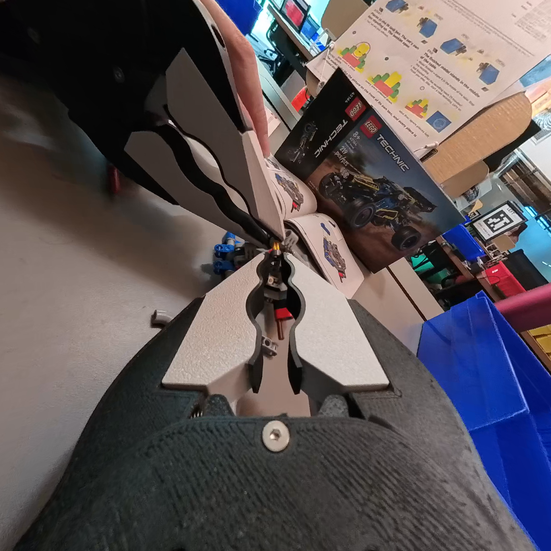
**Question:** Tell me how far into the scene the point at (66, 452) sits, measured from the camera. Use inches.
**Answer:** 4 inches

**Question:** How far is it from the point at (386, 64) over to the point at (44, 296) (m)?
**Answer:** 0.57 metres

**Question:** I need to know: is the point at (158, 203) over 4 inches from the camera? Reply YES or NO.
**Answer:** YES

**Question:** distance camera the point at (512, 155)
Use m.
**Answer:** 4.55 metres

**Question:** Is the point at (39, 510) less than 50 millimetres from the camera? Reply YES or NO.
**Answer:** NO

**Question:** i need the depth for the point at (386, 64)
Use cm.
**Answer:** 41 centimetres

